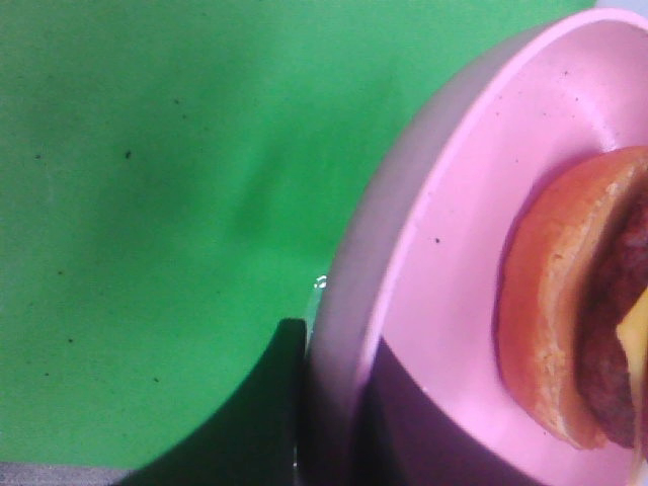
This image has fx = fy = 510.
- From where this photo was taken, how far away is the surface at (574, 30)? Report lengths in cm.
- 12.2 cm
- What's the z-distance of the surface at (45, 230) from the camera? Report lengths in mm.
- 186 mm
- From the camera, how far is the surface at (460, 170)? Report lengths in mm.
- 140 mm
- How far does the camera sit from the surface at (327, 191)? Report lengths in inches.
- 10.4 in
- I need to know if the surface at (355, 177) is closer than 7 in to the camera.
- no
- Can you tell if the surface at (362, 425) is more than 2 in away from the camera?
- yes
